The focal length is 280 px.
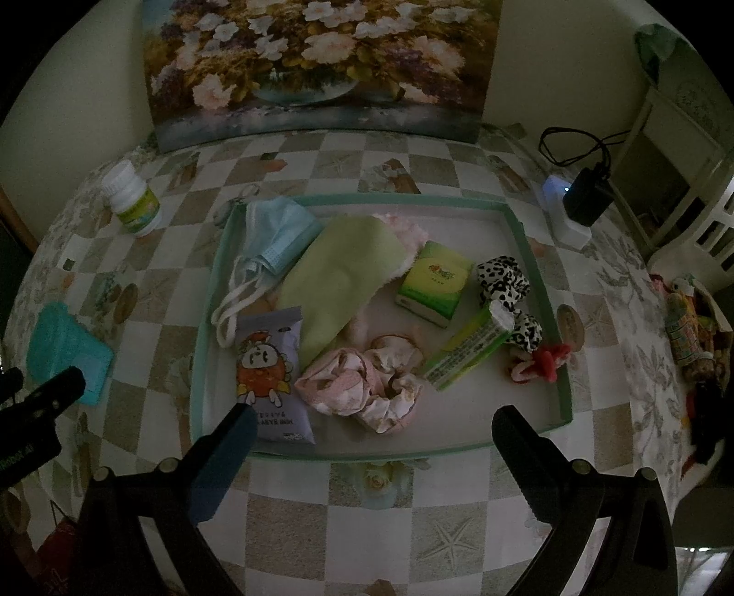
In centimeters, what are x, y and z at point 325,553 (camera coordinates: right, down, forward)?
(-3.3, 16.7, 15.1)

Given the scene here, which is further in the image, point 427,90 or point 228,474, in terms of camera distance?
point 427,90

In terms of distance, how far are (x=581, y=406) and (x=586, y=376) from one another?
0.106 ft

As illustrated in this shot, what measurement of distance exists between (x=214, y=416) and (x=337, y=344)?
11.6 centimetres

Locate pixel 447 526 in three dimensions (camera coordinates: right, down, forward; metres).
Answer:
(0.057, 0.151, 0.164)

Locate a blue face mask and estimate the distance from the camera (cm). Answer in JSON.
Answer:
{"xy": [280, 234], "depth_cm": 21.6}

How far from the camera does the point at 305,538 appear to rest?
15.6 cm

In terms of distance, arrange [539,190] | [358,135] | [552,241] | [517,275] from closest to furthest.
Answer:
[517,275] → [552,241] → [539,190] → [358,135]

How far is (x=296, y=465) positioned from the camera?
7.07 inches

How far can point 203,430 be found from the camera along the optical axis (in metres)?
0.182

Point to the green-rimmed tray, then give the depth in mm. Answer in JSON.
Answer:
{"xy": [538, 286], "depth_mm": 224}

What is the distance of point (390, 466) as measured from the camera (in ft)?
0.602

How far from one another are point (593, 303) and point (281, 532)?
0.377 m

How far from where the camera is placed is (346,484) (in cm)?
17.7

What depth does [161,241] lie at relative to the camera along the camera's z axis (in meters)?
0.263

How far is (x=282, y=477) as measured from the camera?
0.175m

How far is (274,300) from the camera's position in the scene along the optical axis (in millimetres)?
212

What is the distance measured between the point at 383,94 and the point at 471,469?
0.467m

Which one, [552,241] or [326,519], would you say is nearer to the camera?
[326,519]
